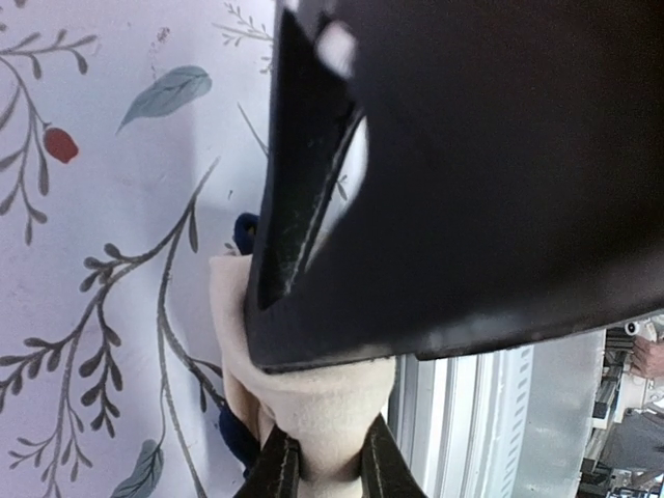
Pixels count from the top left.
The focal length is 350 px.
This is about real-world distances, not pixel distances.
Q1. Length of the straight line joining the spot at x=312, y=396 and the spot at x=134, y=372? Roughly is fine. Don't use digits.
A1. Five centimetres.

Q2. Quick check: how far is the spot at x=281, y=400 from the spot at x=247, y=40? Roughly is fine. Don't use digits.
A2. Eleven centimetres.

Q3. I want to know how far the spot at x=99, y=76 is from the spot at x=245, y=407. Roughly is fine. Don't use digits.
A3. Ten centimetres.

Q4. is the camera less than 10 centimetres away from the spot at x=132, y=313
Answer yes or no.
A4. Yes.

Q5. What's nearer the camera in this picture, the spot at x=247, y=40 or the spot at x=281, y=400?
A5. The spot at x=281, y=400.

